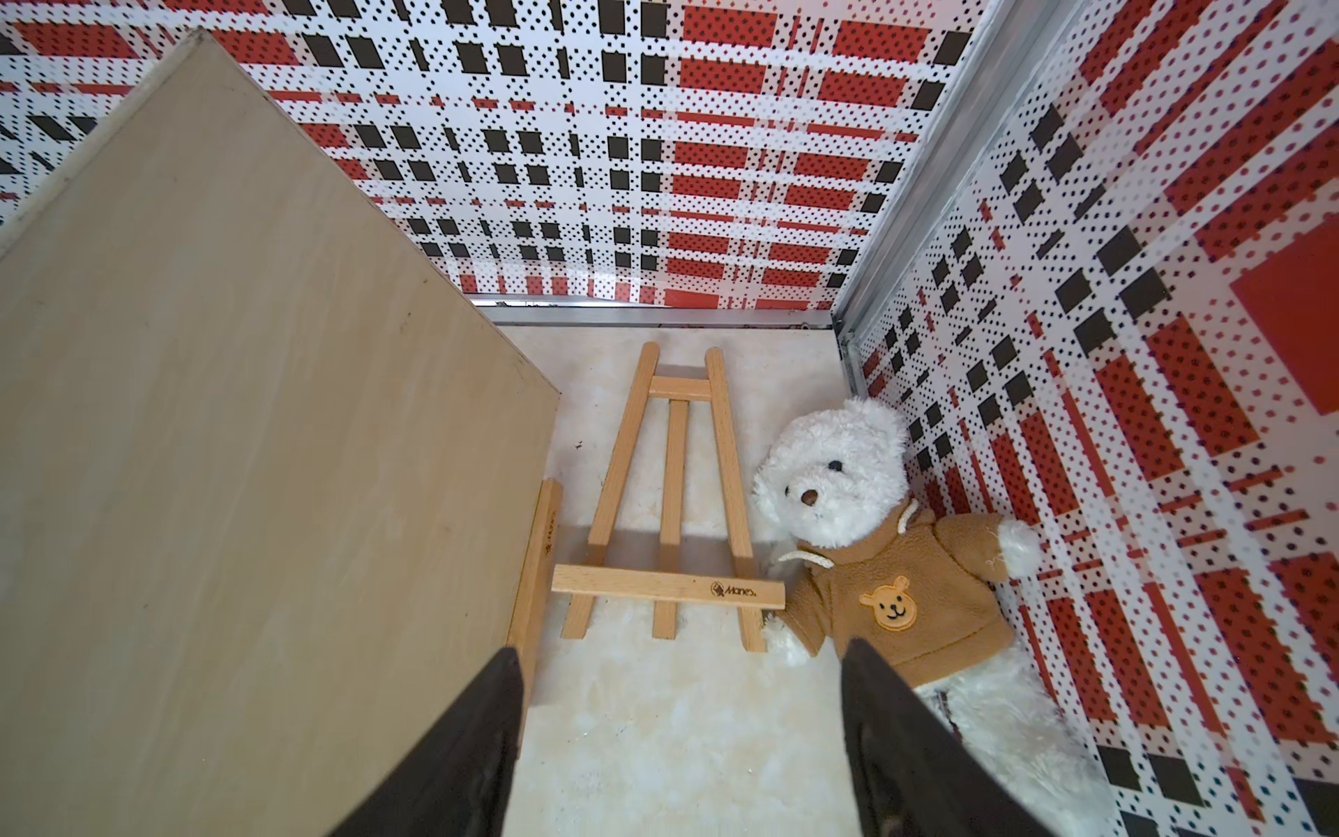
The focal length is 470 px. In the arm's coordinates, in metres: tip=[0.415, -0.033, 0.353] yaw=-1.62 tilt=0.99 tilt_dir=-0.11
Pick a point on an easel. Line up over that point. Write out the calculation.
Easel: pixel (588, 579)
Going straight down, the gripper lands at: (637, 698)
Gap right in the picture: about -0.045 m
Gap up in the picture: about 0.077 m
Picture right, in the arm's axes = (cos(yaw), sin(yaw)) = (cos(-1.62), sin(-1.62)) = (-0.049, -0.999)
Picture up, in the arm's axes = (-sin(yaw), cos(yaw)) = (0.999, -0.049)
Move = gap right * picture right + gap up * picture up = -0.045 * (-0.049, -0.999) + 0.077 * (0.999, -0.049) = (0.079, 0.041) m
Goal = tip + move = (0.415, -0.033) + (0.079, 0.041) = (0.494, 0.008) m
Length of the move = sqrt(0.079^2 + 0.041^2) = 0.089 m
Already lined up (within 0.02 m)? 0.089 >= 0.02, so no
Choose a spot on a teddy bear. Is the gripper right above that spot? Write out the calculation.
Teddy bear: pixel (895, 573)
Going straight down, the gripper lands at: (637, 698)
Gap right in the picture: about 0.193 m
Gap up in the picture: about 0.080 m
Picture right, in the arm's axes = (cos(yaw), sin(yaw)) = (cos(-1.62), sin(-1.62)) = (-0.049, -0.999)
Picture up, in the arm's axes = (-sin(yaw), cos(yaw)) = (0.999, -0.049)
Move = gap right * picture right + gap up * picture up = 0.193 * (-0.049, -0.999) + 0.080 * (0.999, -0.049) = (0.070, -0.197) m
Goal = tip + move = (0.415, -0.033) + (0.070, -0.197) = (0.485, -0.230) m
Length of the move = sqrt(0.070^2 + (-0.197)^2) = 0.209 m
Lined up (within 0.02 m)? 0.209 >= 0.02, so no
